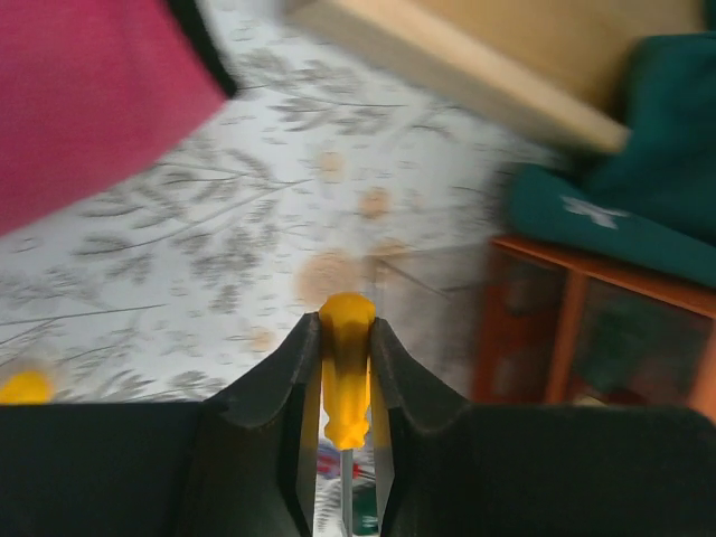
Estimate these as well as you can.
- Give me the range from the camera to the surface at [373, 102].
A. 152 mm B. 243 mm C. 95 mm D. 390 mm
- B. 243 mm
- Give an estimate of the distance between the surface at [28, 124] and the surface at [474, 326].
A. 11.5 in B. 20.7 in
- A. 11.5 in
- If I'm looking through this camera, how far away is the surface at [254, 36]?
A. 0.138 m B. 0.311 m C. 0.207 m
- C. 0.207 m
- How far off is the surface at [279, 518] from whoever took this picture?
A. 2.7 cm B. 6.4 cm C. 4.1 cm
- B. 6.4 cm
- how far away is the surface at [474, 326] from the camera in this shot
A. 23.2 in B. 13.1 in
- B. 13.1 in
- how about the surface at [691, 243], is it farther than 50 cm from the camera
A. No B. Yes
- A. No
